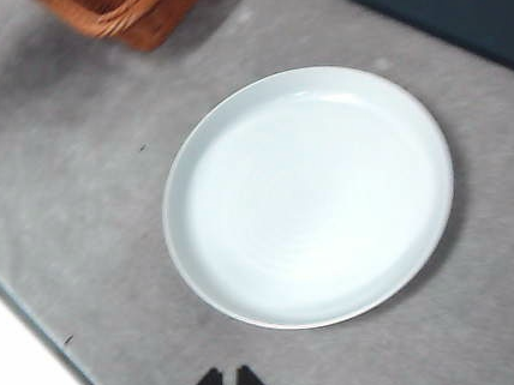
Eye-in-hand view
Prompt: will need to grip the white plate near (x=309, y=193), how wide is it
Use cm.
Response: ~18.7 cm

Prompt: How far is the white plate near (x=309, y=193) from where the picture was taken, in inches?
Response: ~14.2 in

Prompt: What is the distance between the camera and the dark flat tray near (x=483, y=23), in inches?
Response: ~14.1 in

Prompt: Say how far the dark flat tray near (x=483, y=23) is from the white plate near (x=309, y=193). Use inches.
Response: ~6.3 in

